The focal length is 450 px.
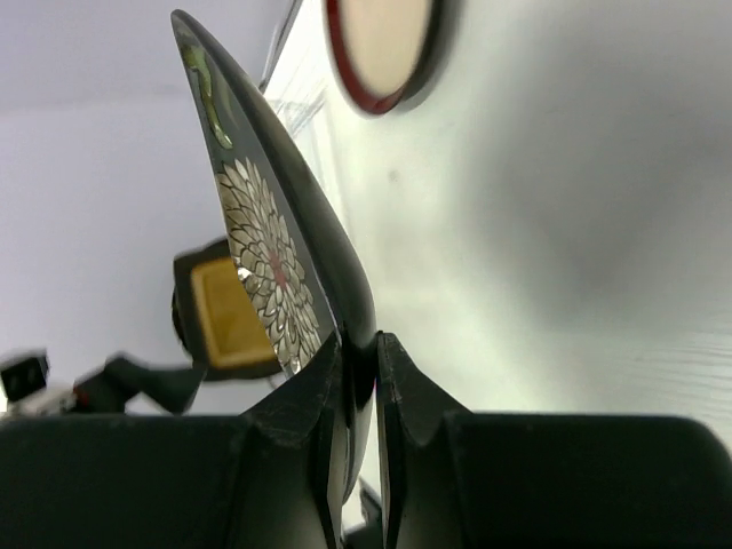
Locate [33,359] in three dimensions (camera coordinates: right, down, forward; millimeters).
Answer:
(-318, 84, 431)

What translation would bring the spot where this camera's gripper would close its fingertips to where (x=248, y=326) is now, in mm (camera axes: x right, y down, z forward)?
(-167, 59, 516)

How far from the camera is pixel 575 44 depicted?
0.225 meters

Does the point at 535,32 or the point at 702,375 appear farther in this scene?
the point at 535,32

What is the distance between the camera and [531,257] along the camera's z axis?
0.286 m

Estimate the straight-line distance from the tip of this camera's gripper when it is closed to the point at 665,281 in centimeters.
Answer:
15.3

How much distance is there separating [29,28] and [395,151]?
1.671 feet

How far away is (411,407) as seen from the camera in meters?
0.080

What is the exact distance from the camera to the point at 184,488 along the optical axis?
0.031m

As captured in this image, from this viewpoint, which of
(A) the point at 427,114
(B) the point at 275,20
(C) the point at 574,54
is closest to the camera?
(C) the point at 574,54

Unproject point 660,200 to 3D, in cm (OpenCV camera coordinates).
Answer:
(13.5, -3.3, 20.2)

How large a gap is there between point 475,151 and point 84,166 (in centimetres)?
74.6

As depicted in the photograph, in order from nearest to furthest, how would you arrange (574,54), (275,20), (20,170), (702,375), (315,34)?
(702,375), (574,54), (315,34), (275,20), (20,170)

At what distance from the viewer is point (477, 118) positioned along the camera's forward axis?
30.6 centimetres

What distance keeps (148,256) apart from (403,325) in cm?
55.5

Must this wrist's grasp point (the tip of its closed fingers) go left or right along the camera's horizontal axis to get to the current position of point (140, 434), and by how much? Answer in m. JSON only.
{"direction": "left", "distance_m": 0.016}

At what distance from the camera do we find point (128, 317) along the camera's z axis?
31.68 inches

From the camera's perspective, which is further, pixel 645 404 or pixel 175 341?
pixel 175 341

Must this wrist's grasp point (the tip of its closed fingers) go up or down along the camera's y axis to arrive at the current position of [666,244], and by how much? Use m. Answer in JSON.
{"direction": "up", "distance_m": 0.034}

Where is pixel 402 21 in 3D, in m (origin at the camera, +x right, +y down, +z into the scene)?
(0.033, -0.204, 0.363)

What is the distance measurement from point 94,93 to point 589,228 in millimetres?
837

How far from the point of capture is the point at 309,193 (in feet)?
0.442

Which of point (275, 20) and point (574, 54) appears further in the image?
point (275, 20)

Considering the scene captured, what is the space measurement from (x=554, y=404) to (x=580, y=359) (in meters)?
0.045

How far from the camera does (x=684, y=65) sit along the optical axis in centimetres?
18.1

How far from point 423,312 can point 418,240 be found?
0.231 ft

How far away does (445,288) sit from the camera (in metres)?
0.389
